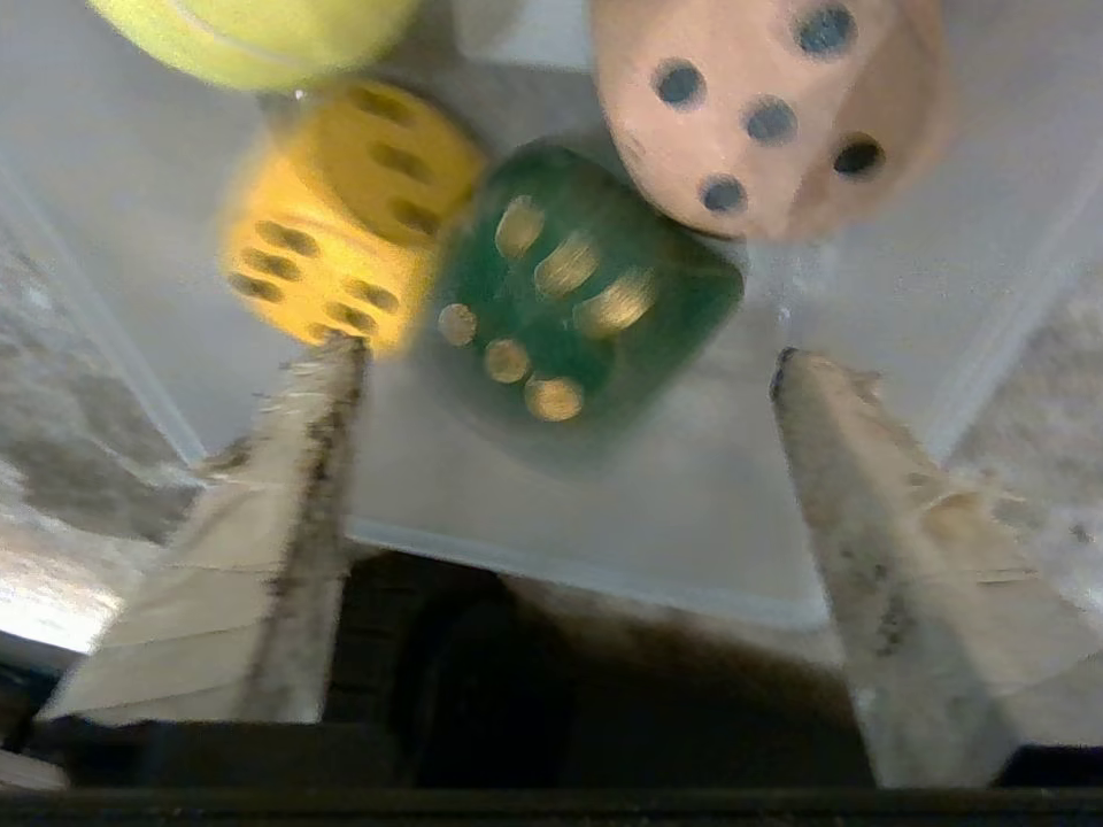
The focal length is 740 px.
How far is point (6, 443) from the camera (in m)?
0.453
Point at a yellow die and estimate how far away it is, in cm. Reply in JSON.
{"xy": [347, 214], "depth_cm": 15.0}
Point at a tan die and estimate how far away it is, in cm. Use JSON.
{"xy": [765, 110], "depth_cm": 11.3}
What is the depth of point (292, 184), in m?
0.150
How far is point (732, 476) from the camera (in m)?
0.215
